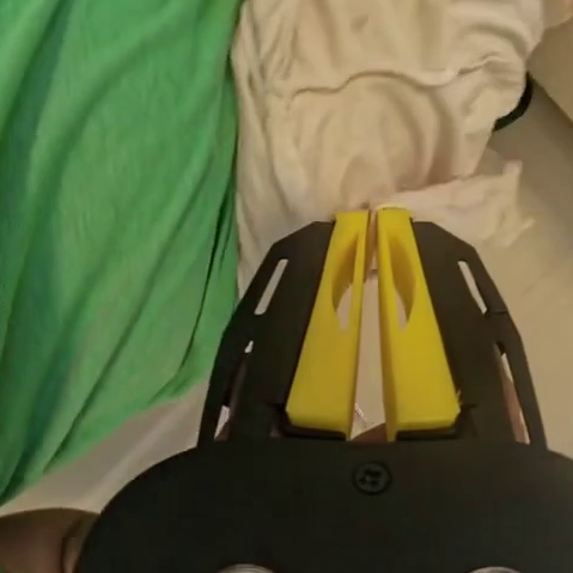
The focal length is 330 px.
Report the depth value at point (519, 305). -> Point (519, 305) has a depth from the camera of 73.8 cm.
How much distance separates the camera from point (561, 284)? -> The distance from the camera to point (561, 284) is 67.3 cm.
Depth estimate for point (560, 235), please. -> The camera is separated from point (560, 235) by 63.7 cm.
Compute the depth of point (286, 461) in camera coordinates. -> Along the camera's viewing axis, point (286, 461) is 5.5 cm out.
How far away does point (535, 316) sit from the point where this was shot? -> The image puts point (535, 316) at a depth of 73.0 cm.
